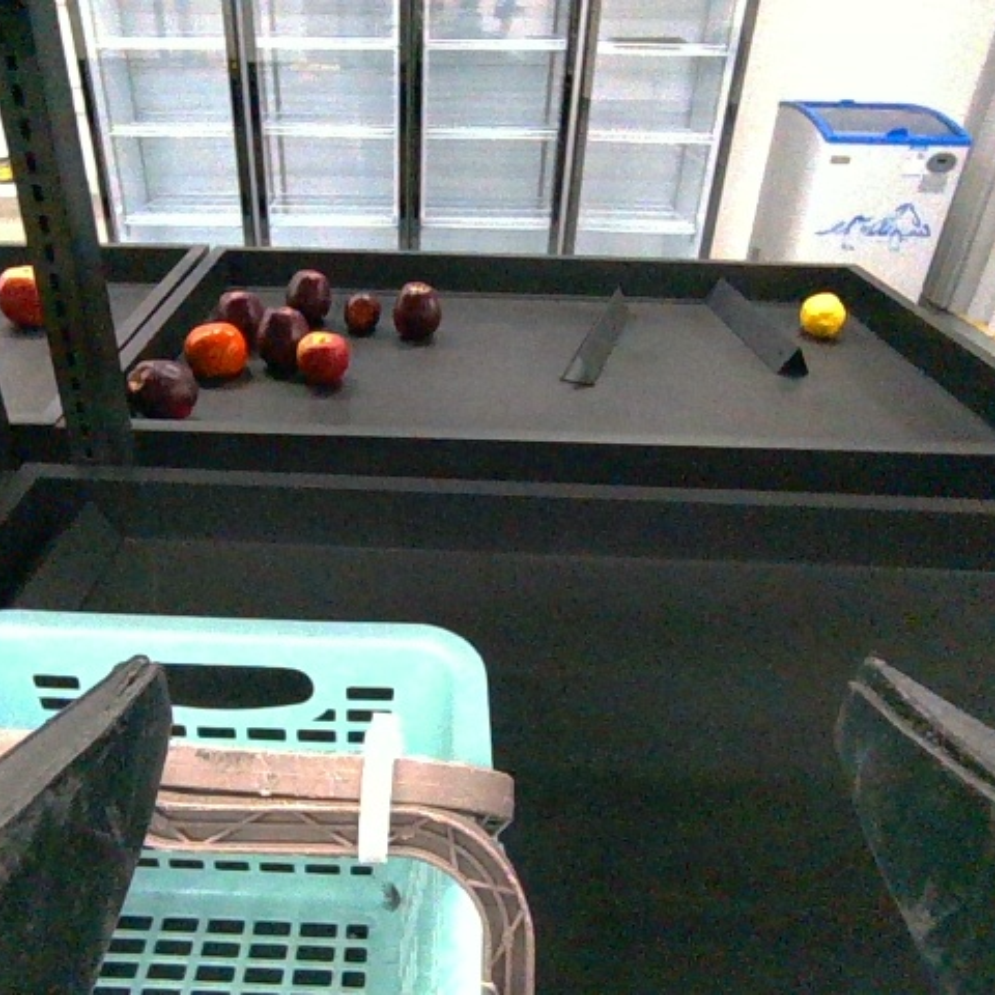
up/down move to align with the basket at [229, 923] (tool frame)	down: 37.5 cm
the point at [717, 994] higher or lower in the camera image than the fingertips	lower
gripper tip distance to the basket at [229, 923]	44.7 cm
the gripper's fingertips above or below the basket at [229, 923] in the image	above
